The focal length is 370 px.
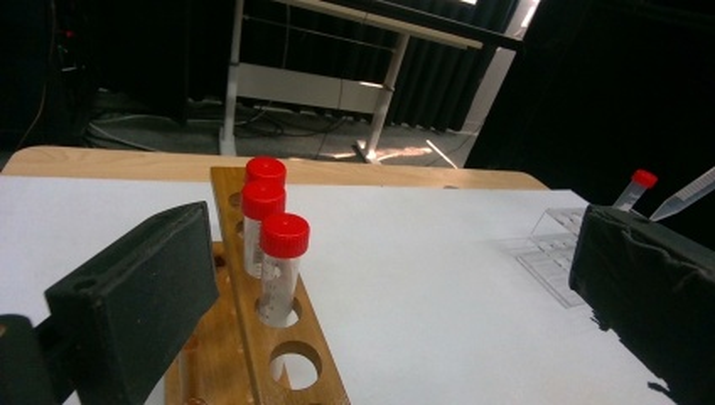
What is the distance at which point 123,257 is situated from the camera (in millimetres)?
61

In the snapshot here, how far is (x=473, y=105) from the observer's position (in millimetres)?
2743

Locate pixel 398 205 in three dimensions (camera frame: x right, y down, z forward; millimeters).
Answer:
(51, 2, 460)

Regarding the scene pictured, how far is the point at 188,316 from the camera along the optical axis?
75 mm

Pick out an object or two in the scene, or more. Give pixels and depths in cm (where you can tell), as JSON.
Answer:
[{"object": "tubes", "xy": [280, 253], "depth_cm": 15.2}, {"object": "wooden rack", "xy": [290, 373]}]

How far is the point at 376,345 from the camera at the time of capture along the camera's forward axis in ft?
0.910

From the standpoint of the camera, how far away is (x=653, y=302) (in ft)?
0.220

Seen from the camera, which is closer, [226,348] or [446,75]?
[226,348]

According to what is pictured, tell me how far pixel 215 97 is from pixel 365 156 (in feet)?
3.073

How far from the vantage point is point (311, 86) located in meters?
1.732

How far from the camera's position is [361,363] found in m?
0.260

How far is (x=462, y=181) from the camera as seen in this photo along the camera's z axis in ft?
2.043

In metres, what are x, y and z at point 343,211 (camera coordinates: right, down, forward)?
(-0.016, 0.010, 0.415)

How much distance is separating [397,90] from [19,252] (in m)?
2.316

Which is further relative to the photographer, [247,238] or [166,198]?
[166,198]

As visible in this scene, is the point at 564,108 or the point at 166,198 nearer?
the point at 166,198

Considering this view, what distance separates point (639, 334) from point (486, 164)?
1.664 m

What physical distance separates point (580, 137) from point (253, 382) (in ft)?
4.641
